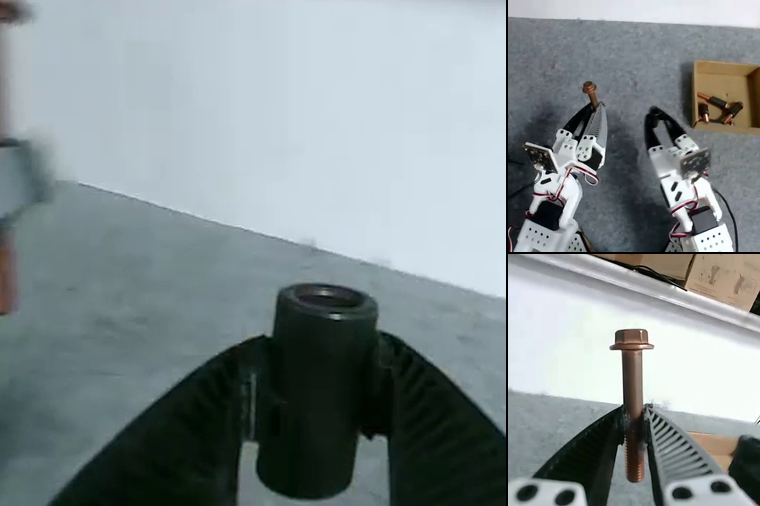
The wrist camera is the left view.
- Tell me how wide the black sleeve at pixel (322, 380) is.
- A gripper closing on the black sleeve at pixel (322, 380) needs an opening of about 20 mm.
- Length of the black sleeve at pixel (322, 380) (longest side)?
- End to end, the black sleeve at pixel (322, 380) spans about 38 mm.
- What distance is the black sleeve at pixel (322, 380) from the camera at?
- Along the camera's viewing axis, the black sleeve at pixel (322, 380) is 112 mm out.
